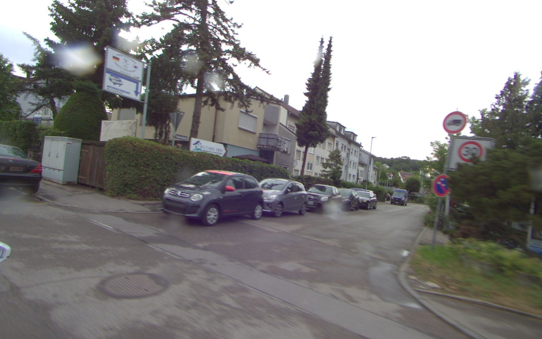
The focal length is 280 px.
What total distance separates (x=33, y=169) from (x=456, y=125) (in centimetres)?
1150

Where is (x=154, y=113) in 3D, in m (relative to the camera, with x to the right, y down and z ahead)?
(-4.85, -2.52, 11.52)

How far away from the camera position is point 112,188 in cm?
937

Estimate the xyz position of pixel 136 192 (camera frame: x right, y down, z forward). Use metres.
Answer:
(-4.57, 0.49, 9.37)

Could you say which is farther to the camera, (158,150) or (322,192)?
(322,192)

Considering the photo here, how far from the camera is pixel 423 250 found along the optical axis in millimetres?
7618

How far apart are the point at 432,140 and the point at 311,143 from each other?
45.5 feet

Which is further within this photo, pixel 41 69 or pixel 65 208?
pixel 41 69

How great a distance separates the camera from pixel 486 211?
5955 mm

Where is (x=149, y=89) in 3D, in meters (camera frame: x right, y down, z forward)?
(-4.98, -3.39, 11.27)

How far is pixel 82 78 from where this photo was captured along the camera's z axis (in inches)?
567

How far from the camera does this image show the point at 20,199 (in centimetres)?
732

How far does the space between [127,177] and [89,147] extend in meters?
2.63

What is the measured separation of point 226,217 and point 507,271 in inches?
275

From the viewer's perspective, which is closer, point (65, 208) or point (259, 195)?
point (65, 208)

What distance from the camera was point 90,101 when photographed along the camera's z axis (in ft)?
41.2

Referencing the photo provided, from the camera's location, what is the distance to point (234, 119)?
20.1 meters

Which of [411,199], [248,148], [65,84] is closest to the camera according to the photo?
[65,84]

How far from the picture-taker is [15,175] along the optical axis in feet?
22.2

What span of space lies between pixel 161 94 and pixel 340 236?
8.44 m

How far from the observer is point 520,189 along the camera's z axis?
5.02 m

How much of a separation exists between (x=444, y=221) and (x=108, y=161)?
1589 centimetres

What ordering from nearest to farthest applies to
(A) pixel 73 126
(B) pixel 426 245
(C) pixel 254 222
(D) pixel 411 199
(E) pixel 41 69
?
1. (C) pixel 254 222
2. (B) pixel 426 245
3. (A) pixel 73 126
4. (E) pixel 41 69
5. (D) pixel 411 199
